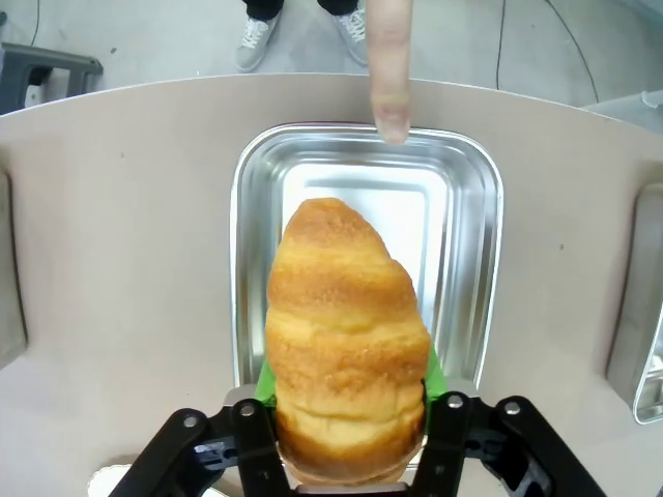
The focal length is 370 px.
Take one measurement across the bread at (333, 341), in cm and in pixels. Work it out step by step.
Physical size ≈ 5.3 cm
Edge pixels: (266, 345), (429, 336)
Apparent size = √((429 - 266)² + (345 - 336)²) = 163 px
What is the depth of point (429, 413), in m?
0.107
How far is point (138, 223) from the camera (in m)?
0.226
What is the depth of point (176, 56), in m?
1.054
